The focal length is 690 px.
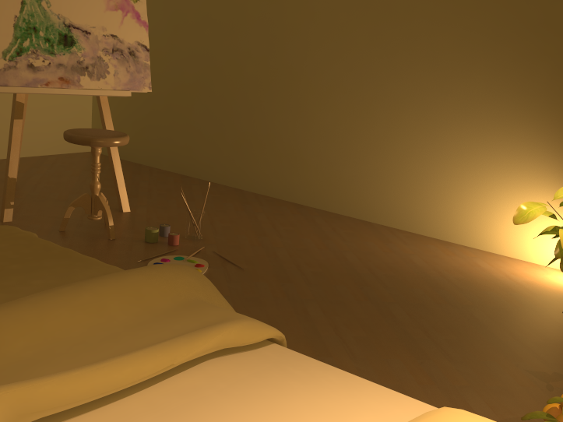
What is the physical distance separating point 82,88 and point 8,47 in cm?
45

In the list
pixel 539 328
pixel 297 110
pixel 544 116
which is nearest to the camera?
pixel 539 328

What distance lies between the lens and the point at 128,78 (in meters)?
4.21

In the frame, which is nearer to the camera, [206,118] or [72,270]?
[72,270]

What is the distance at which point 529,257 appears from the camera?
4.14m

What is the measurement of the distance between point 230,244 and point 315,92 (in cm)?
150

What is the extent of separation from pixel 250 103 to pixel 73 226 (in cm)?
183

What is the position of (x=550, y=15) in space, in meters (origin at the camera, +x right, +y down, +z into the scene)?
(1.48, -1.07, 3.91)

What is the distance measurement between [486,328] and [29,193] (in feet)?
9.93

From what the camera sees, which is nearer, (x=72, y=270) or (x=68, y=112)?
(x=72, y=270)

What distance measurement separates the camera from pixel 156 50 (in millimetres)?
5627

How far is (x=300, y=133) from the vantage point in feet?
16.2

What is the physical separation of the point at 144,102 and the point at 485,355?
154 inches

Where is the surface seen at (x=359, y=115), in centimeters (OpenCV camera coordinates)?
(52, -63, 466)

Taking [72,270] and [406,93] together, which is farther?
[406,93]

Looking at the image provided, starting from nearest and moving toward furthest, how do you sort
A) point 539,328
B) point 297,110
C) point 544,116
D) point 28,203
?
1. point 539,328
2. point 544,116
3. point 28,203
4. point 297,110

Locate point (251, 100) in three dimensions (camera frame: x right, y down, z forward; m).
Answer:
(-0.23, -0.82, 5.15)

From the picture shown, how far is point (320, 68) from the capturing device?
478 centimetres

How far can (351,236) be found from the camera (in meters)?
4.30

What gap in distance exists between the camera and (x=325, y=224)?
178 inches

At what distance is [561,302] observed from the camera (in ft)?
11.4

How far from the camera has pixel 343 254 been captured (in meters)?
3.90

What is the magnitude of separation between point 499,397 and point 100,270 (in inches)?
56.2
